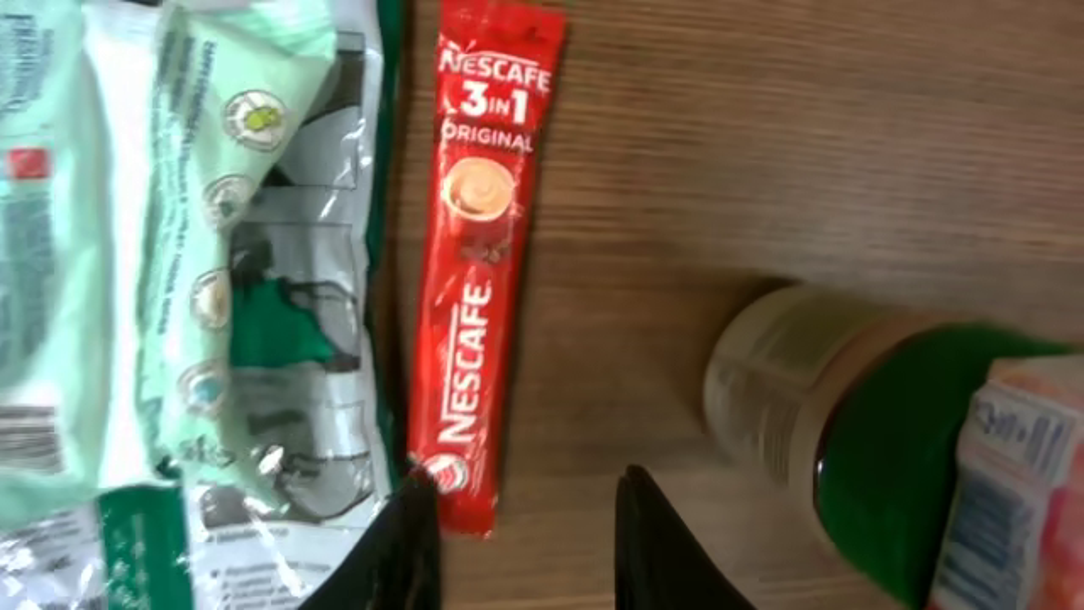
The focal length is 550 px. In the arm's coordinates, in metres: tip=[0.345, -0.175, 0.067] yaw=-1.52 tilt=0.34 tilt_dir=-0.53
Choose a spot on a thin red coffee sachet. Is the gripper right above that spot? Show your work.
Thin red coffee sachet: at (483, 255)
Where the gripper would land: (496, 382)
Gap right in the image ≈ -0.003 m
Gap up in the image ≈ 0.037 m
Image right, in the arm's axes = (cos(yaw), sin(yaw)) = (cos(-1.52), sin(-1.52)) = (0.051, -0.999)
Image up, in the arm's axes = (-sin(yaw), cos(yaw)) = (0.999, 0.051)
Move = gap right × image right + gap up × image up = -0.003 × (0.051, -0.999) + 0.037 × (0.999, 0.051) = (0.037, 0.005) m
Target = tip + move = (0.345, -0.175) + (0.037, 0.005) = (0.382, -0.170) m
Length of the move = √(0.037² + 0.005²) = 0.037 m
Lined up (within 0.02 m)? 0.037 ≥ 0.02, so no
